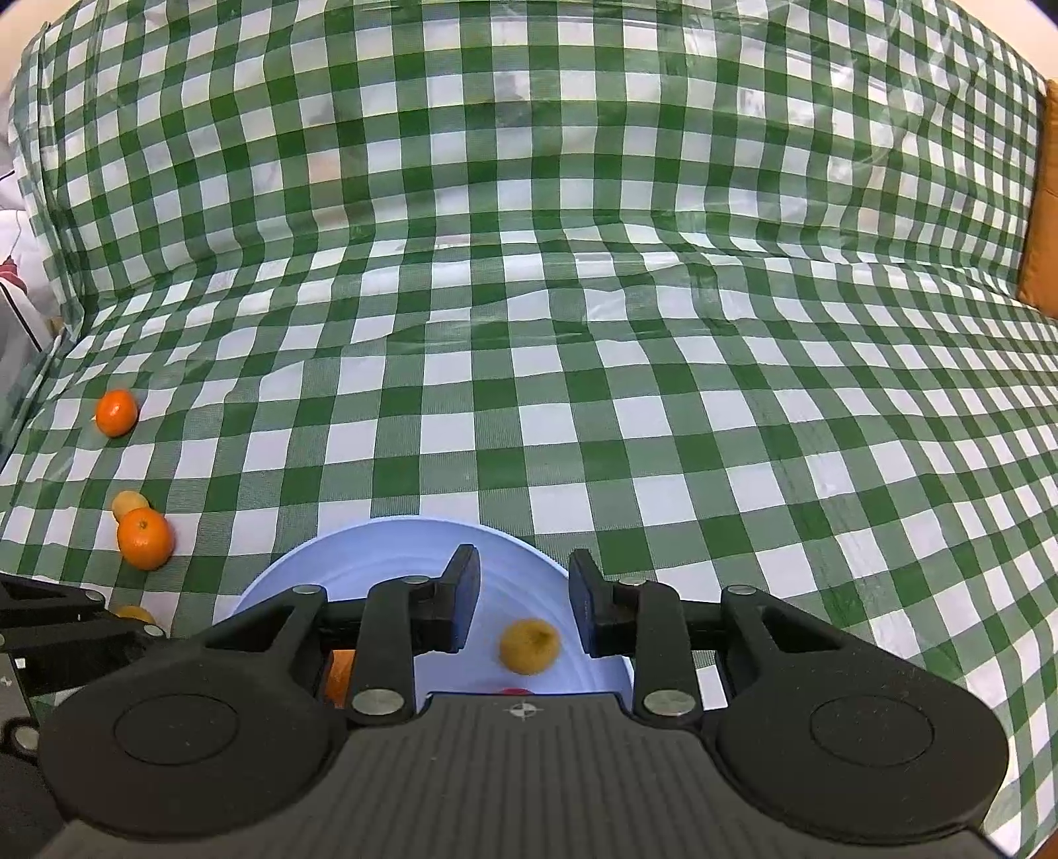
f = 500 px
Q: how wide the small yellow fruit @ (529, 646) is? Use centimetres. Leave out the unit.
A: 2.8
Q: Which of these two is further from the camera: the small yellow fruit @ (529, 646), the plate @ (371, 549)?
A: plate
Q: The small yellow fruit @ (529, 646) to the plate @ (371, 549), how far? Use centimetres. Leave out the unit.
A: 9.4
